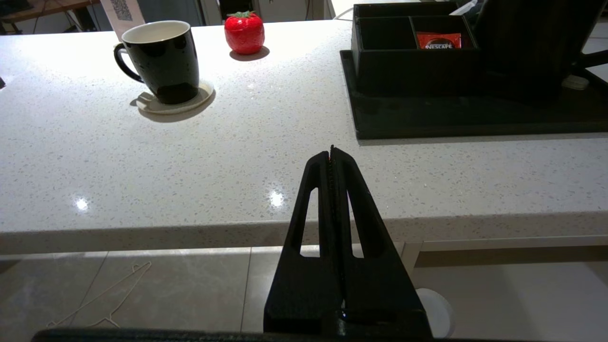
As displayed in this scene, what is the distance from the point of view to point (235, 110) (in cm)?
42.7

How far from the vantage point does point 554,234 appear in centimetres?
28.3

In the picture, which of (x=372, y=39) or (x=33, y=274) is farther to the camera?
(x=33, y=274)

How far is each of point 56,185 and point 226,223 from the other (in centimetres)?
21.0

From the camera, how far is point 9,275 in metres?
1.197

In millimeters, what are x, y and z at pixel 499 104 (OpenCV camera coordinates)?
(250, -87, 390)

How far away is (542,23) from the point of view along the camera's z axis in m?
0.359

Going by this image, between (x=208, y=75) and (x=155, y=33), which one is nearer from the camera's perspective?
(x=155, y=33)

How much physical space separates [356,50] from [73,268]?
1.387 m

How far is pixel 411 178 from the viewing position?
1.017ft

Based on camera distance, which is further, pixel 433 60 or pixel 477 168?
pixel 433 60

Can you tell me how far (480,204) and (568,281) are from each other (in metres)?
1.148

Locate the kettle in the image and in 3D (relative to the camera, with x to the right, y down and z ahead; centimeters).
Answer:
(532, 43), at (28.2, -16.0, 37.5)

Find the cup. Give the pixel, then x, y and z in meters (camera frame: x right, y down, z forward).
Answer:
(164, 60), at (-0.187, -0.147, 0.397)

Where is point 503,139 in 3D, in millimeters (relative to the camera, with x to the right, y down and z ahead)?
(228, -37, 349)

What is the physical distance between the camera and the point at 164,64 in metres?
0.402

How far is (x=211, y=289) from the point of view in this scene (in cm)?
111.4

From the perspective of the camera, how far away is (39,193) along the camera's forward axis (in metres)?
0.323

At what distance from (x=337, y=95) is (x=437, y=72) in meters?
0.139
